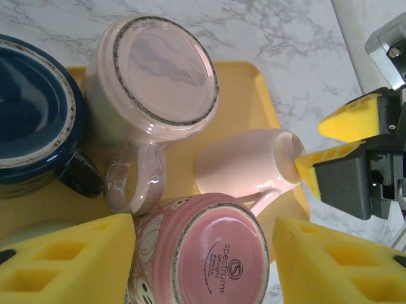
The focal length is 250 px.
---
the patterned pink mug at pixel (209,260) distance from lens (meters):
0.145
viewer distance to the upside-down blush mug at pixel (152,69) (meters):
0.147
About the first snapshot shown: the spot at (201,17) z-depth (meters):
0.354
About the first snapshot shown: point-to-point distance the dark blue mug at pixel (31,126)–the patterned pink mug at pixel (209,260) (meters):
0.124
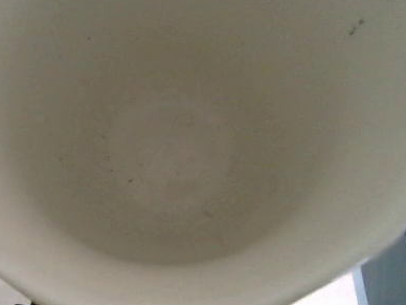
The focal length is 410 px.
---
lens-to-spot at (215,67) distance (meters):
0.120
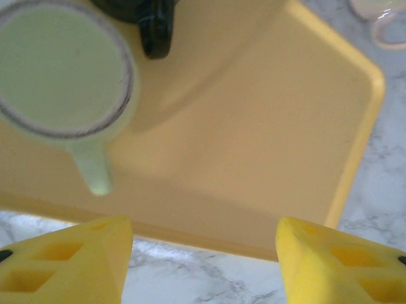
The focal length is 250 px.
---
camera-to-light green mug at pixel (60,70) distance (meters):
0.101
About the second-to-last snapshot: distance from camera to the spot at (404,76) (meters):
0.072
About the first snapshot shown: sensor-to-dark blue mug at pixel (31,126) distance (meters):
0.133
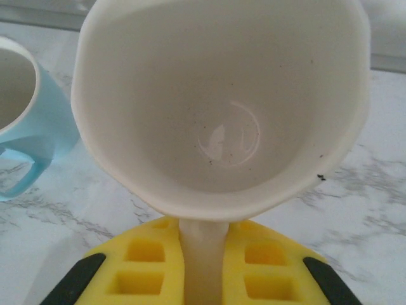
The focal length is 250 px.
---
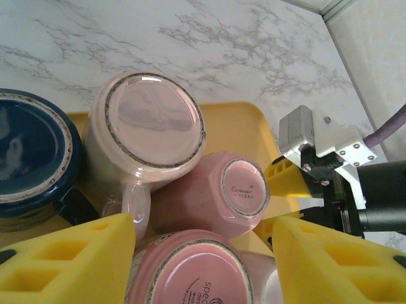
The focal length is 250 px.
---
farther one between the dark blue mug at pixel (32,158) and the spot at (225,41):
spot at (225,41)
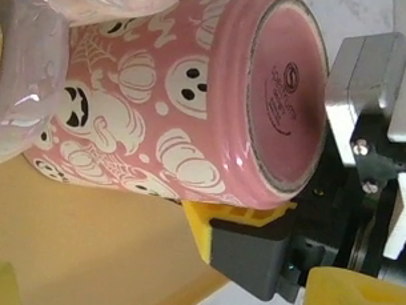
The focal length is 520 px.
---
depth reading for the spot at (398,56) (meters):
0.199
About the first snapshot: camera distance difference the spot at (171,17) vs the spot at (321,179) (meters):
0.127
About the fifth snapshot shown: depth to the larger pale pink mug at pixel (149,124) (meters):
0.168
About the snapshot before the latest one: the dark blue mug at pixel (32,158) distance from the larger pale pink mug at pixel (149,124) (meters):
0.076
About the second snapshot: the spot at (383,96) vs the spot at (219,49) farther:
spot at (219,49)
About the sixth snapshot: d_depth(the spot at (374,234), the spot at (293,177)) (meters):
0.031
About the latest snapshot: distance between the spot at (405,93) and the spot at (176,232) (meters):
0.182
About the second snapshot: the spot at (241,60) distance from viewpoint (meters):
0.113
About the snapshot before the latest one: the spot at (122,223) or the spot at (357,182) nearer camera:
spot at (122,223)
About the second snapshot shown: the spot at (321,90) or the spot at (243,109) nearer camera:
spot at (321,90)
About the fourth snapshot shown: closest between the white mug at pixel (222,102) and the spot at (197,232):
spot at (197,232)
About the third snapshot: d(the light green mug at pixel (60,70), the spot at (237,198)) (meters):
0.210
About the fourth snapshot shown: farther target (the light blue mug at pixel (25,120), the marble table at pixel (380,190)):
marble table
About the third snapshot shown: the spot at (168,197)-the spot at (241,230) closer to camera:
spot at (168,197)
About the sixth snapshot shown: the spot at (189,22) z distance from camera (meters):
0.179
